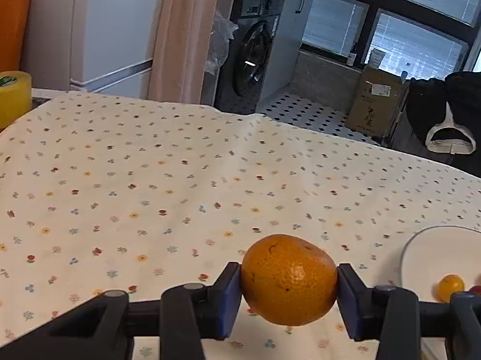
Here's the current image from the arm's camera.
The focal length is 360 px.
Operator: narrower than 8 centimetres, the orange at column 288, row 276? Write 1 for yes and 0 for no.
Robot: 1
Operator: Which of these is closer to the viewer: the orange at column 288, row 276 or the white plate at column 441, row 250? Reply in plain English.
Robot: The orange, I think.
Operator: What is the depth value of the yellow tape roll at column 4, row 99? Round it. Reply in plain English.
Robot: It's roughly 33 centimetres from the lens.
